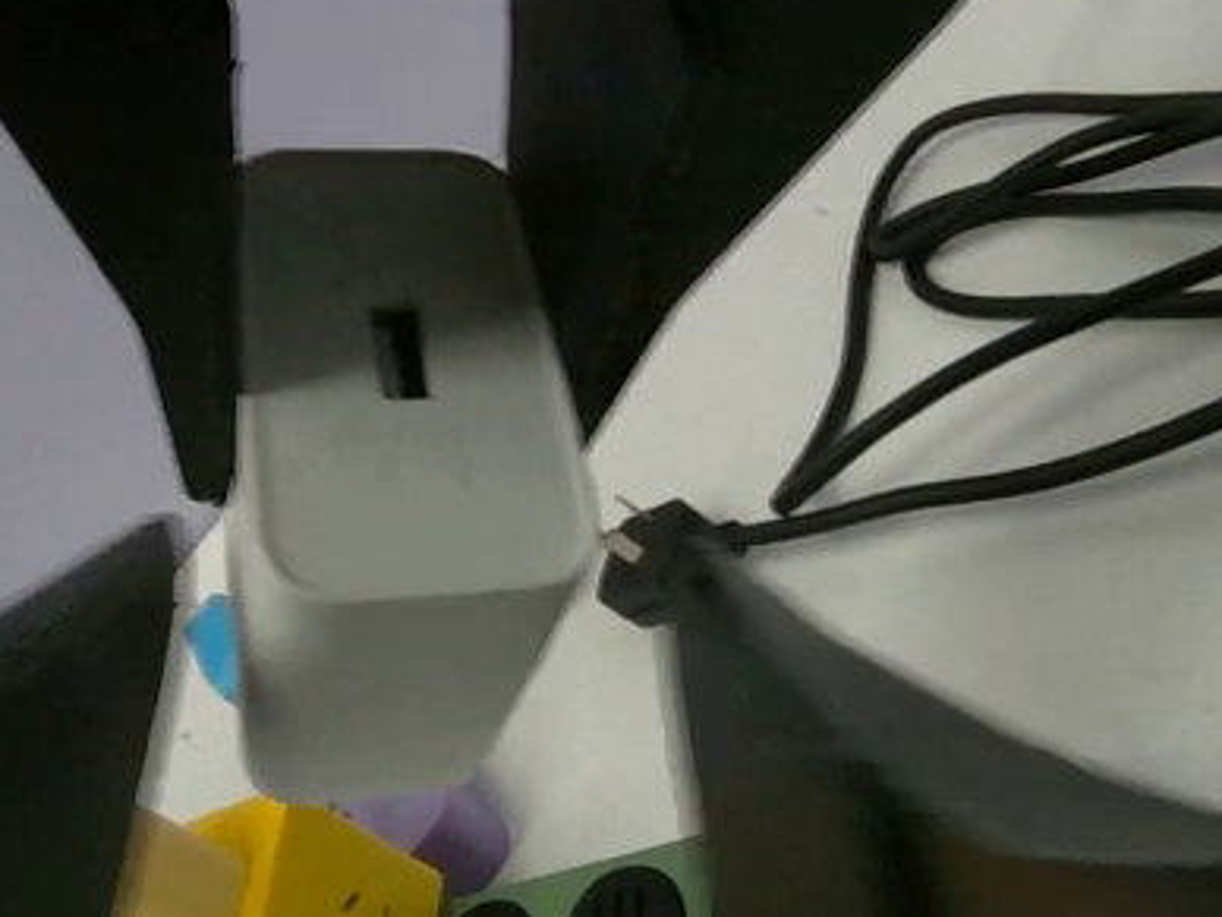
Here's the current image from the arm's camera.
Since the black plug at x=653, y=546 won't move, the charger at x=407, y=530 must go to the right in the image to meet it.
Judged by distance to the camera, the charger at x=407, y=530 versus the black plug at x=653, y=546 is closer.
